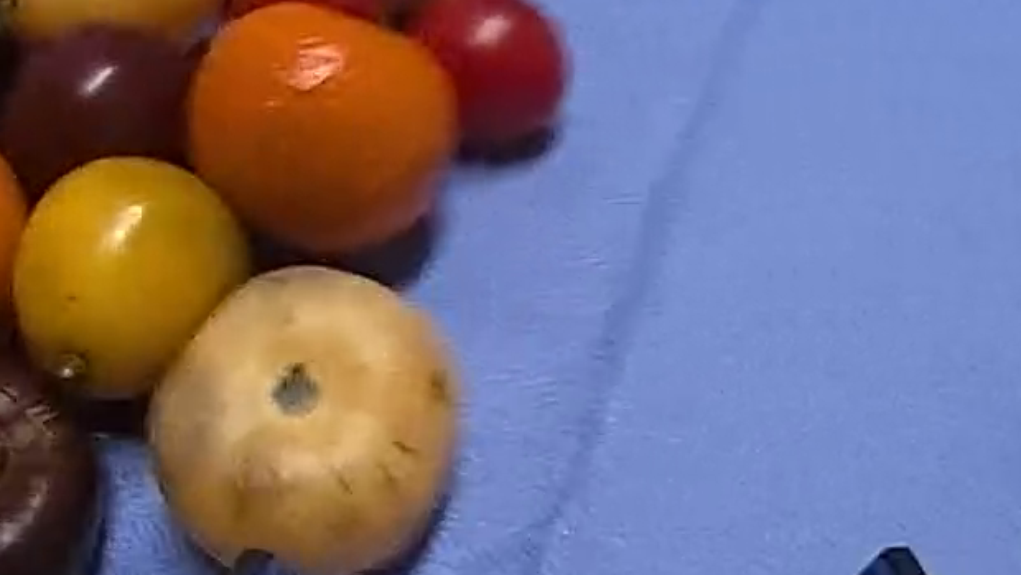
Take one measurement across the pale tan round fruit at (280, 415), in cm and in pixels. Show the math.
Actual size ≈ 4.2 cm
Endpoints: (163, 380), (452, 467)
Size in the image = √((452 - 163)² + (467 - 380)²) = 302 px
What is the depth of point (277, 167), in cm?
15.3
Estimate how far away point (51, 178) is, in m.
0.155
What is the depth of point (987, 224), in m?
0.198
